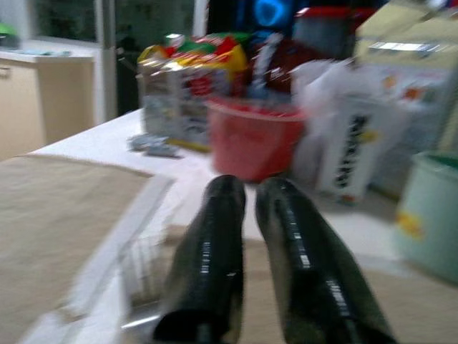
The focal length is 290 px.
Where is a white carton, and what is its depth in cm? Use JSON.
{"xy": [351, 152], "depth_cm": 29.6}
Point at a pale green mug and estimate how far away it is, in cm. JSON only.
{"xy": [426, 221], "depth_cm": 21.9}
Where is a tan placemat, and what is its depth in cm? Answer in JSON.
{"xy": [61, 204], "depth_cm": 24.9}
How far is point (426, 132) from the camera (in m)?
0.307
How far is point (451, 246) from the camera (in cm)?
20.7
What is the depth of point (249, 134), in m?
0.323
